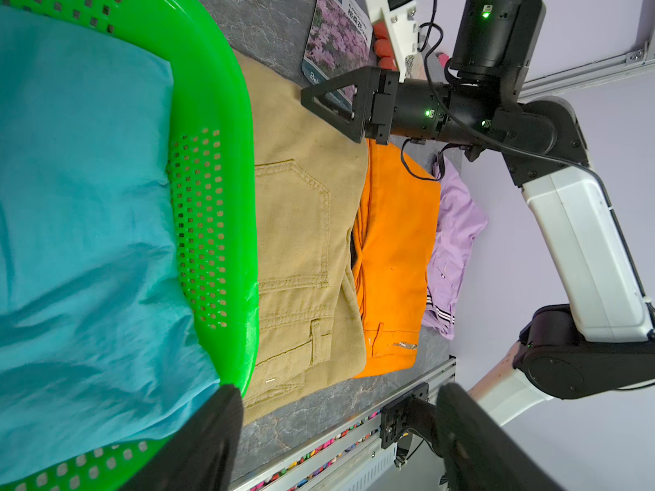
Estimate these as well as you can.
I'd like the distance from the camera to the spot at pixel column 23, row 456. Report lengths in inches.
5.3 inches
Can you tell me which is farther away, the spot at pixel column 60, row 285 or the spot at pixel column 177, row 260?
The spot at pixel column 177, row 260
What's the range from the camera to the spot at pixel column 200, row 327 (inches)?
8.1 inches
